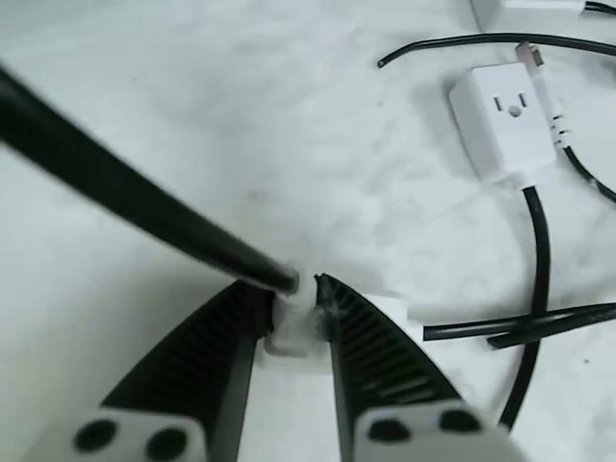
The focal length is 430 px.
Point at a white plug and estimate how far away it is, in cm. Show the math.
Location: (501, 119)
Endpoints: (484, 67), (524, 187)
Size in the image = √((524 - 484)² + (187 - 67)²) = 126 px
Physical size ≈ 5.3 cm
Depth = focal length · physical size / size in the image = 430 · 5.3 / 126 = 18.1 cm
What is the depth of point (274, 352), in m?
0.13
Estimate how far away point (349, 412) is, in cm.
8.5
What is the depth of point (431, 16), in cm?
20.6
